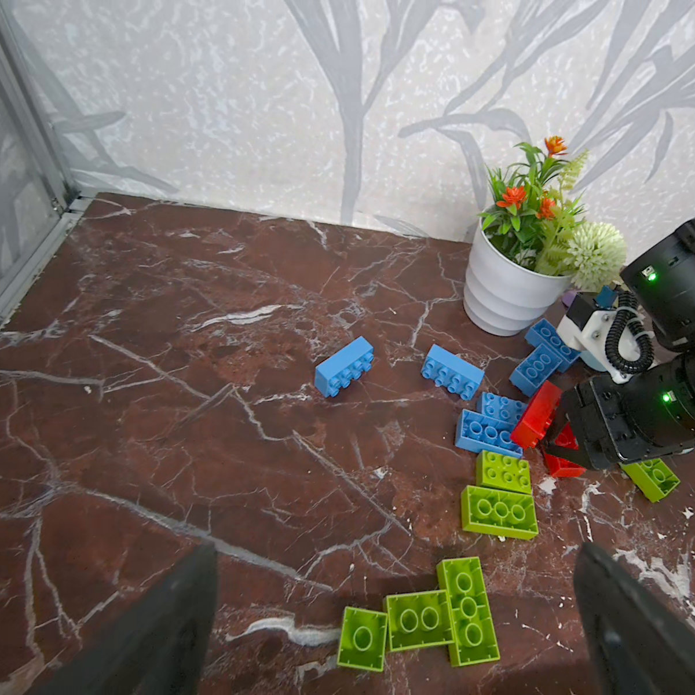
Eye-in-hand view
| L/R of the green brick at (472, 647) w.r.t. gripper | right |
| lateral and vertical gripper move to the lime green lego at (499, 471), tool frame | 10.4 cm to the right / 18.1 cm down |
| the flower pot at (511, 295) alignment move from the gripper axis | 13.6 cm to the right / 6.3 cm down |
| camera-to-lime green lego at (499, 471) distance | 37.5 cm |
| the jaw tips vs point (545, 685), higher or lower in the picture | higher |
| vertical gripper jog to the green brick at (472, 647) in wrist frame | 22.8 cm down |
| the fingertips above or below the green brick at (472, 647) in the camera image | above |
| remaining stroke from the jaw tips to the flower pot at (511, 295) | 35.6 cm |
